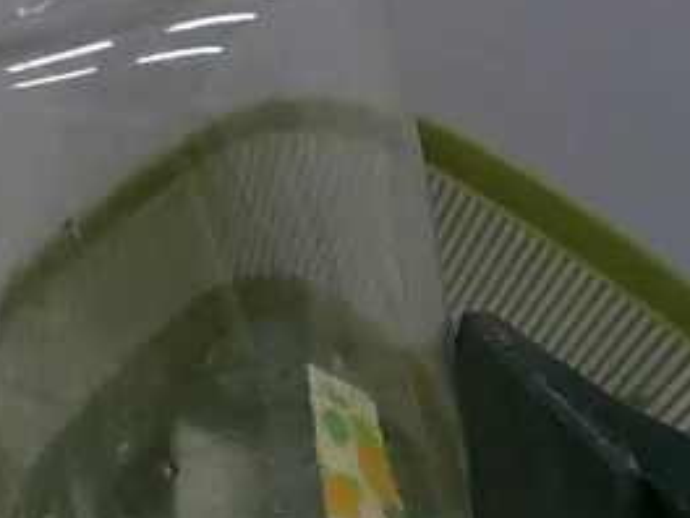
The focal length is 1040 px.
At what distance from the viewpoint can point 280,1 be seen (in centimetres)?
43.1

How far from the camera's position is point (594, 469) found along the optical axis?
0.310 feet

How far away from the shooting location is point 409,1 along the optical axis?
45.4 centimetres

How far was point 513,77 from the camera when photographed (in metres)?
0.492

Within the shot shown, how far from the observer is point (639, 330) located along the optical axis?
39.3 cm

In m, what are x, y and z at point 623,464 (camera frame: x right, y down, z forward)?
(0.024, 0.018, 0.093)

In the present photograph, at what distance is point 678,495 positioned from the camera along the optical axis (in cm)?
8.6

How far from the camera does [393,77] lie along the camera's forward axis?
18.88 inches

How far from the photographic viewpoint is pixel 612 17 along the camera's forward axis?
1.541 ft
